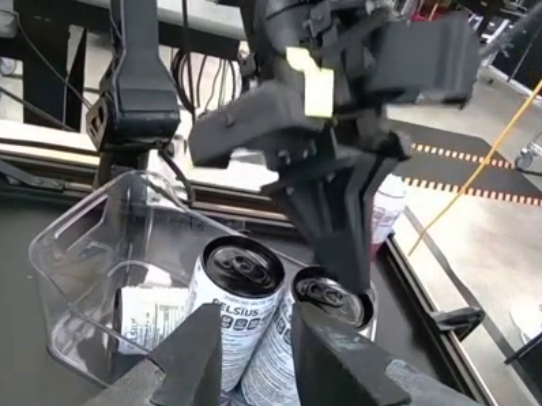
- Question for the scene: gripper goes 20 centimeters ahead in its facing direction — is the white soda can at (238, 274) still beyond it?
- no
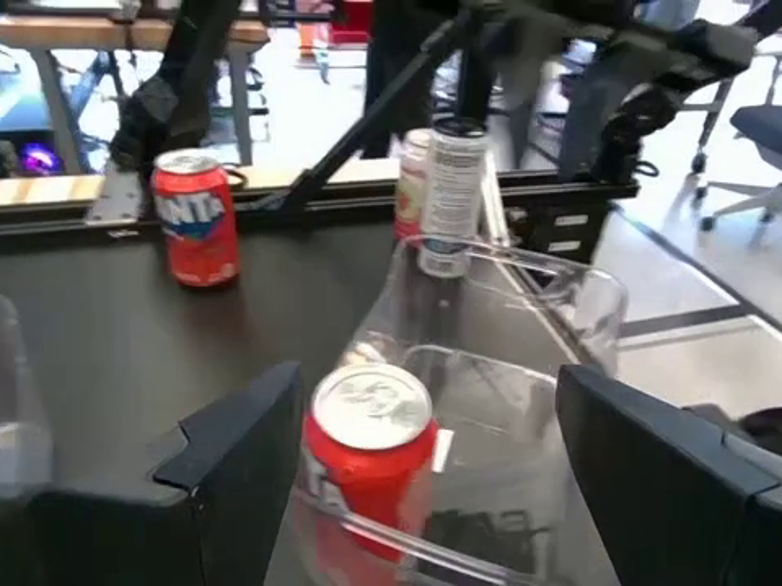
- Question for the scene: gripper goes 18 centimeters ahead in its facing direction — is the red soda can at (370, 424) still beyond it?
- no
